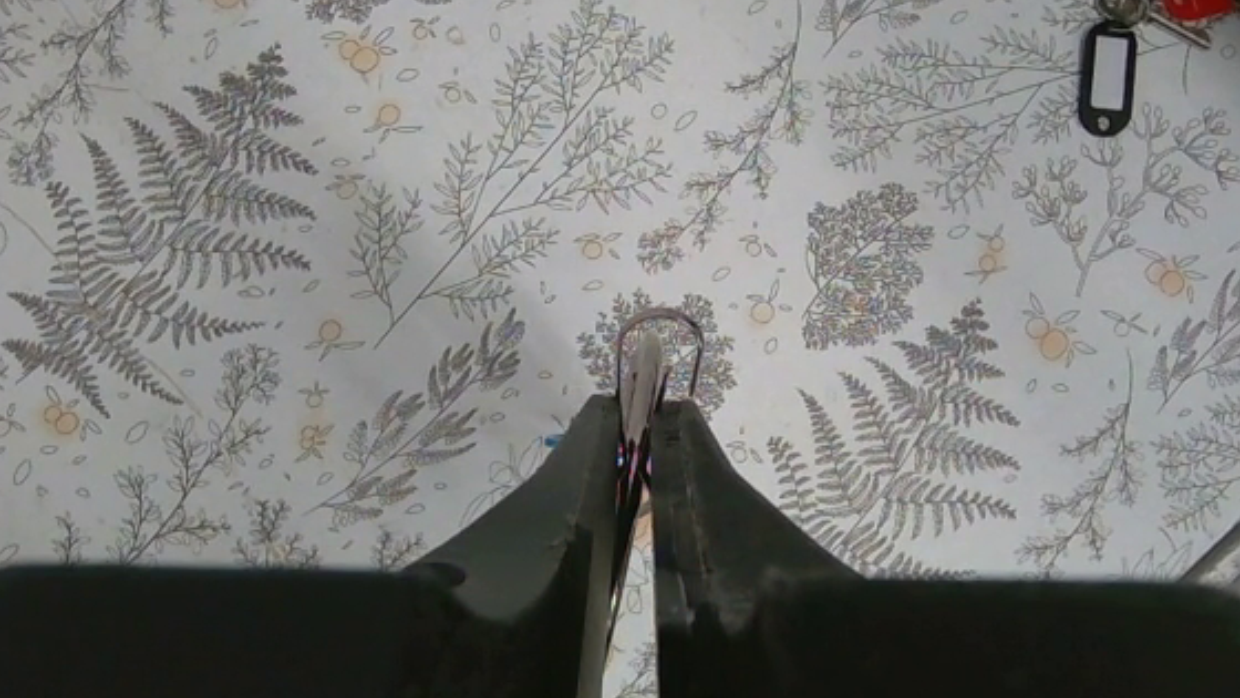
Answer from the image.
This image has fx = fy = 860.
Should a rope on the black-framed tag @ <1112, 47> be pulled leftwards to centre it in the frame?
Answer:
Yes.
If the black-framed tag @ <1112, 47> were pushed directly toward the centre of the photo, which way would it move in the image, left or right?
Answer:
Left.
